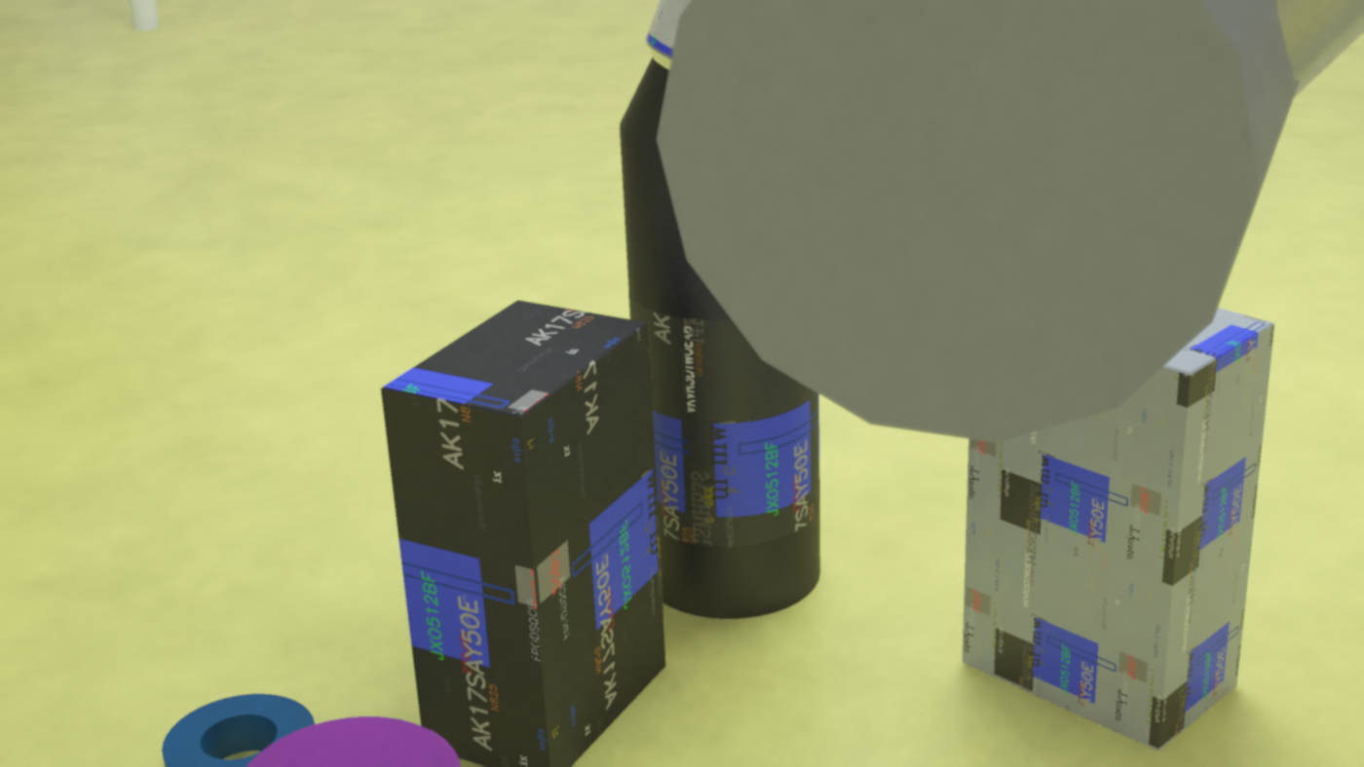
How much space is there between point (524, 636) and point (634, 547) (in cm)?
7.8

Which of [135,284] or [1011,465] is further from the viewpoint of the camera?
[135,284]

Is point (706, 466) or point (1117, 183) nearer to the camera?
point (1117, 183)

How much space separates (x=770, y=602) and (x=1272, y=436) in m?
0.334

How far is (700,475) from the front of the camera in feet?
2.764

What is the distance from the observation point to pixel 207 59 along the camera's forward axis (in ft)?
6.200

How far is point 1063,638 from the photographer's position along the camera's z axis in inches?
30.77

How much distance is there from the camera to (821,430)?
105.2 cm

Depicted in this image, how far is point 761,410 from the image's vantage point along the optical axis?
2.720ft

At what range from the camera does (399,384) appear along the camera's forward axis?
0.716 m

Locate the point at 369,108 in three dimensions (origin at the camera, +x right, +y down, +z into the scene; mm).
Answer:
(-290, -256, 1700)

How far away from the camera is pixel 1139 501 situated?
72.9 centimetres

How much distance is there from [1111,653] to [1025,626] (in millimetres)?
43

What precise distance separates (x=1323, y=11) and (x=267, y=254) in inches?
43.38

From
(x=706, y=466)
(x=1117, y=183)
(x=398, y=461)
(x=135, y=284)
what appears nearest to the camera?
(x=1117, y=183)

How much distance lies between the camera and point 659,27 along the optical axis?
0.607m

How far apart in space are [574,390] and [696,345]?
0.109 m

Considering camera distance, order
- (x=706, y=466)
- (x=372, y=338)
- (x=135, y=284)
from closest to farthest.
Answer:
(x=706, y=466) → (x=372, y=338) → (x=135, y=284)

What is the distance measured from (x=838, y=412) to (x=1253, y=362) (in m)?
0.372

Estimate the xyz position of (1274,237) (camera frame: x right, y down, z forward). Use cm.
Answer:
(42.3, -10.5, 130.5)

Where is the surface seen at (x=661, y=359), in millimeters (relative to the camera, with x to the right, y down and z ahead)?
(-9, -11, 828)

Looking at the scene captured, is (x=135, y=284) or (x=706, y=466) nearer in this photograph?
(x=706, y=466)

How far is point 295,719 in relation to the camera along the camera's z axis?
77.8 centimetres
